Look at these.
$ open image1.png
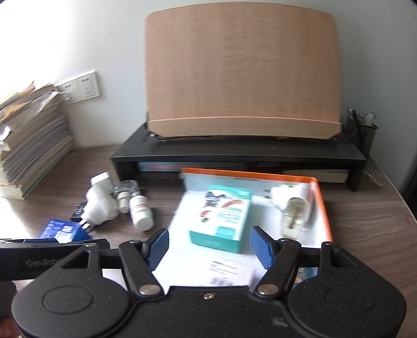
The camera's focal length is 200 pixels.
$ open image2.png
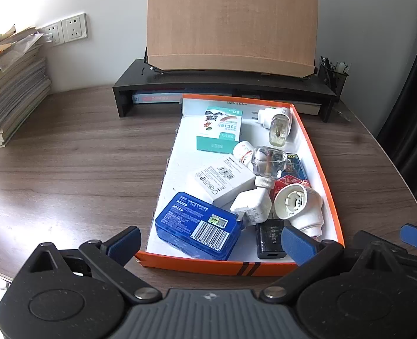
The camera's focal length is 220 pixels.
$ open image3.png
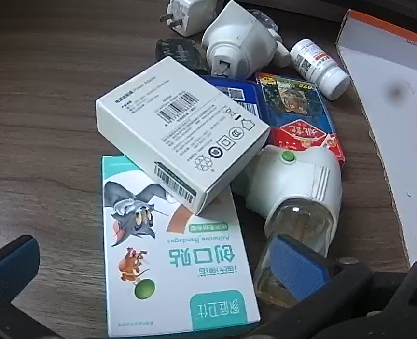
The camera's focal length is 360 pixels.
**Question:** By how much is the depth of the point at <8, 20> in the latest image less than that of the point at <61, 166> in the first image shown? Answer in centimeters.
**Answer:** 22.3 cm

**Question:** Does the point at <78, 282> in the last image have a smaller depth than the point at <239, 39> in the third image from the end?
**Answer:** yep

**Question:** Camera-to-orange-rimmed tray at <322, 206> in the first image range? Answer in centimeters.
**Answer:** 24.6 cm

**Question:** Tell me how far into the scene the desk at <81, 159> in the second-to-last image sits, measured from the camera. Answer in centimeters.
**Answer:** 35.4 cm

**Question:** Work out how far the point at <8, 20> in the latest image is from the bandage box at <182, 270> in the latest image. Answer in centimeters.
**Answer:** 30.8 cm

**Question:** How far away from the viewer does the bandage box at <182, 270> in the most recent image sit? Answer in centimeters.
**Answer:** 16.1 cm

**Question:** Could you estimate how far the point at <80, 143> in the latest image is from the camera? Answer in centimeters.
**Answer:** 23.2 cm

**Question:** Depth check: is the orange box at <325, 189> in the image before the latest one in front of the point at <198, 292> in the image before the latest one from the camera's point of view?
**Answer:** nope

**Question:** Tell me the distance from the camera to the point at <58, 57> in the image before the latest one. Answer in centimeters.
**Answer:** 50.8 cm

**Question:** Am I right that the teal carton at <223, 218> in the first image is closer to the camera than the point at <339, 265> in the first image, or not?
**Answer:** nope

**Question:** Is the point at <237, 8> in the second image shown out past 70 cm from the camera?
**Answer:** nope

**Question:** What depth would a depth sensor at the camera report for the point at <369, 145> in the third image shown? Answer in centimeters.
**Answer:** 29.4 cm

